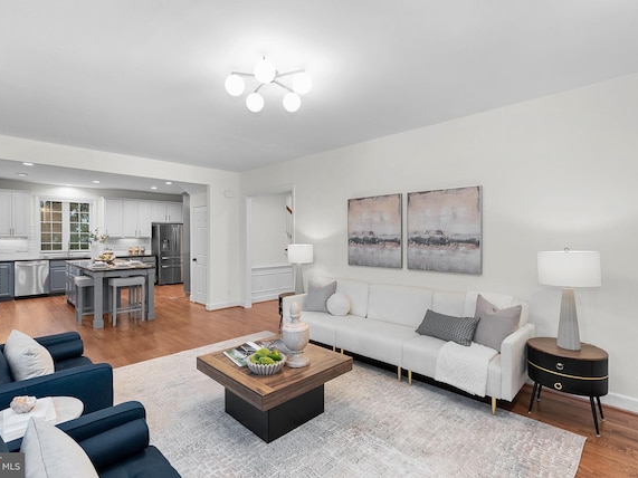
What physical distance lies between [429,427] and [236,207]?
17.4 feet

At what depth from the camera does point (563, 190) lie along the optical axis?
311 centimetres

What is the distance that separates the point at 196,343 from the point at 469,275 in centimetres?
349

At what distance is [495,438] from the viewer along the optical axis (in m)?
2.40

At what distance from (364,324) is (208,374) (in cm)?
186

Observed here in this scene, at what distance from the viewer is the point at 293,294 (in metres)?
5.31

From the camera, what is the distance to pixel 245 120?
3.68 m

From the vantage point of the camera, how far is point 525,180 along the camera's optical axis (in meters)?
3.31

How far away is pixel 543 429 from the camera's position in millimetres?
2528

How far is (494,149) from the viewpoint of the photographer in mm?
3496

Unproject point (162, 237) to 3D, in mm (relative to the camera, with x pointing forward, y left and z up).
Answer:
(9238, 4496, 48)

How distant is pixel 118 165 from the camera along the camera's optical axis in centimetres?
503

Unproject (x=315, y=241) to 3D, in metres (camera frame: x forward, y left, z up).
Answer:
(5.28, 0.07, -0.05)

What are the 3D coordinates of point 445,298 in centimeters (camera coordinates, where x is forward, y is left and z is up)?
(356, -133, -63)

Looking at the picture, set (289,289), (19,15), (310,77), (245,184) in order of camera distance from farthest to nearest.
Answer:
(289,289) > (245,184) > (310,77) > (19,15)

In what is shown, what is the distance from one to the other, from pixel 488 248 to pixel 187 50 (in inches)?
130

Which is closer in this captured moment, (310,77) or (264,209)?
(310,77)

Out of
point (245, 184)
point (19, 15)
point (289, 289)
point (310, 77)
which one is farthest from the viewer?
point (289, 289)

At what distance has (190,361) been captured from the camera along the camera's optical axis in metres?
3.70

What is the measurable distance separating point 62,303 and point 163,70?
6.56 metres

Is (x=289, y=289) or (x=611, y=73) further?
(x=289, y=289)

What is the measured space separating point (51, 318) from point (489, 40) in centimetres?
712

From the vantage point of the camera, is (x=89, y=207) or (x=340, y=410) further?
(x=89, y=207)
